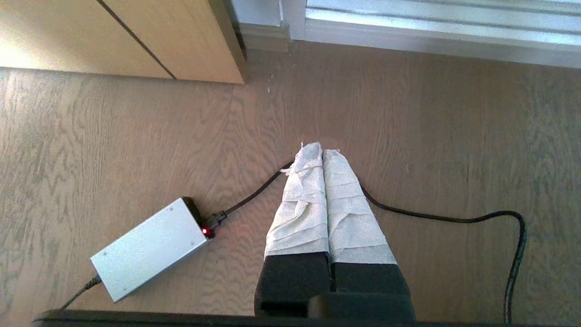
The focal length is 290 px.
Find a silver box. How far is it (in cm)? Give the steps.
Pixel: (166, 236)
Endpoints: (102, 279), (194, 219)
Size in pixels = √((194 − 102)² + (279 − 219)²) = 110 px
True size ≈ 21.8 cm
Distance = focal length × true size ÷ size in pixels = 290 × 21.8 ÷ 110 = 57.5 cm
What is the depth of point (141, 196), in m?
0.654
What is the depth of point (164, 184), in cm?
65.5
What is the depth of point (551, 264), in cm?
60.6
